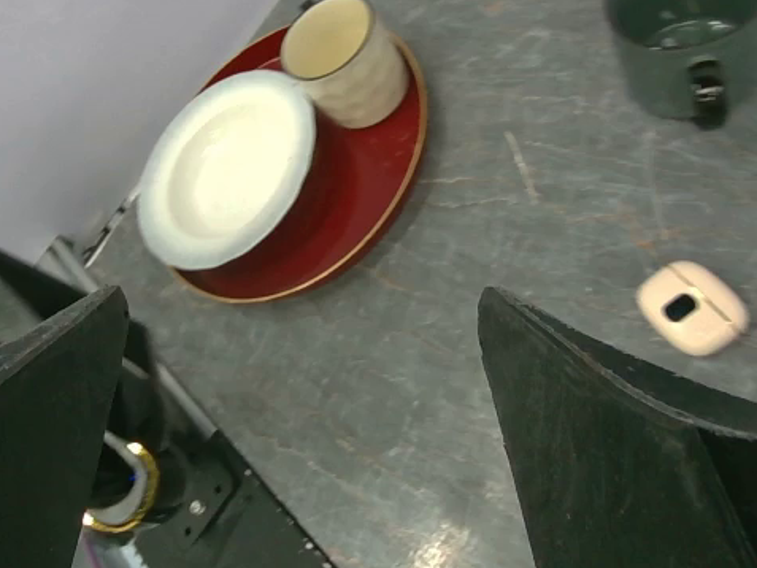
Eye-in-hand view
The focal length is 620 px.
the red plate at column 361, row 175 horizontal side vs hand: right
the dark green mug at column 687, row 0 side relative to gripper (left/right): right
distance from camera to the red plate at column 361, row 175: 54.7 cm
depth at the dark green mug at column 687, row 0: 41.1 cm
